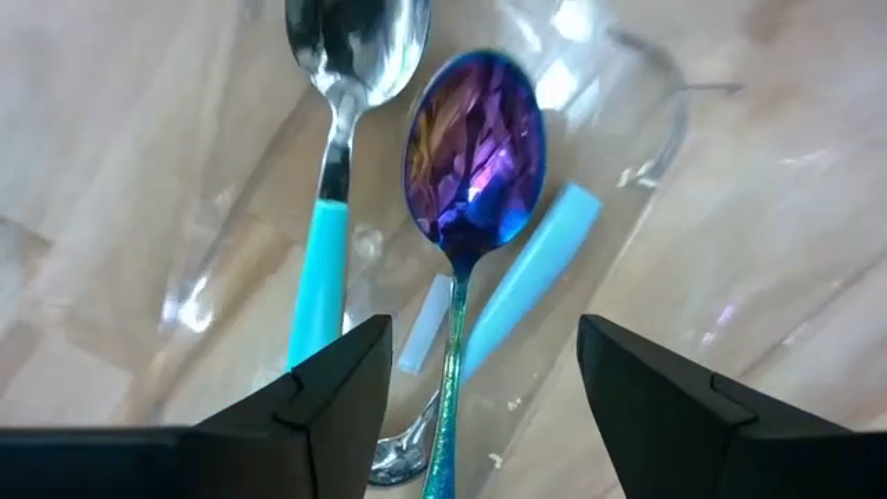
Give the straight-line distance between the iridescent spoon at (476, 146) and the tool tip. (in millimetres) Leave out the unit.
52

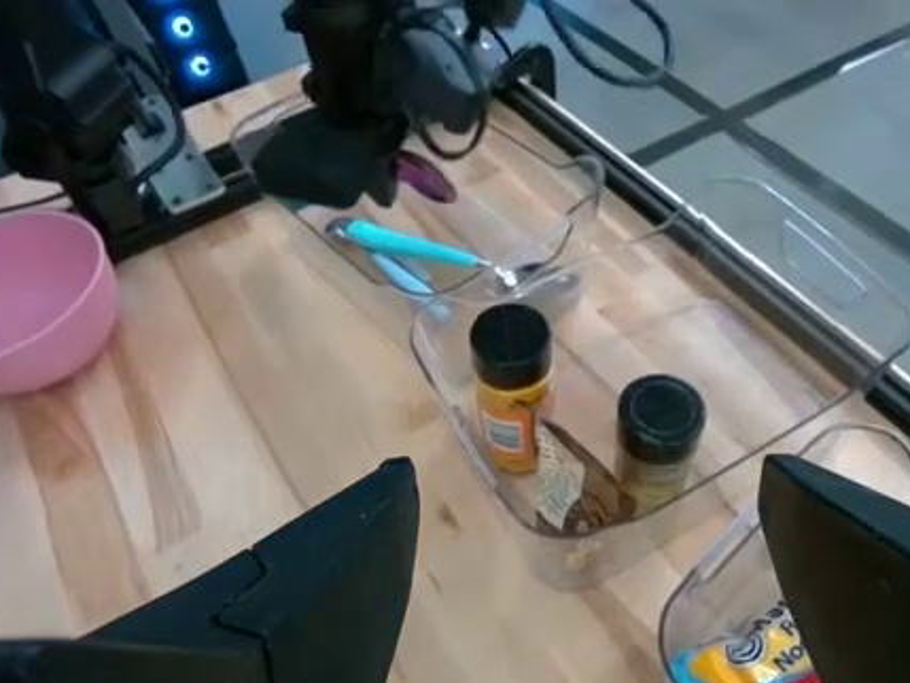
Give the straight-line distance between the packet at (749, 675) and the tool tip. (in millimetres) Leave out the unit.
263

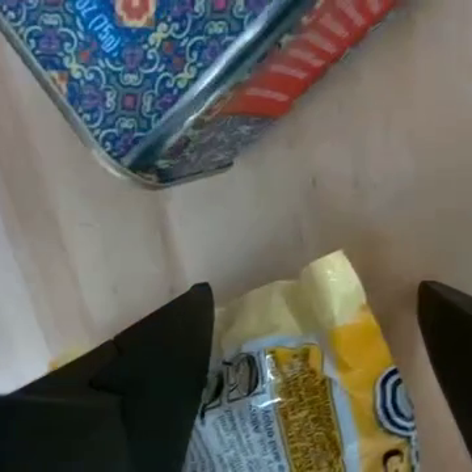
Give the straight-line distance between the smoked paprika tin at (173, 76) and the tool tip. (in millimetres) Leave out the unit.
66

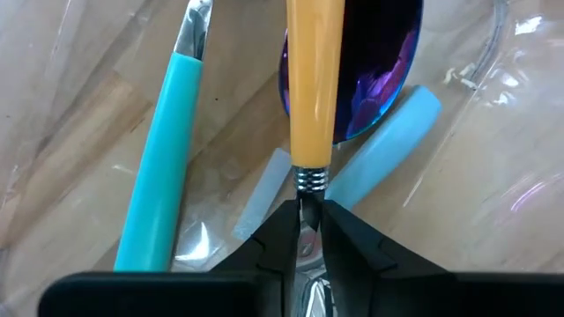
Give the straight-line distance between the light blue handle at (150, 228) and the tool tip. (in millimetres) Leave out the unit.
61

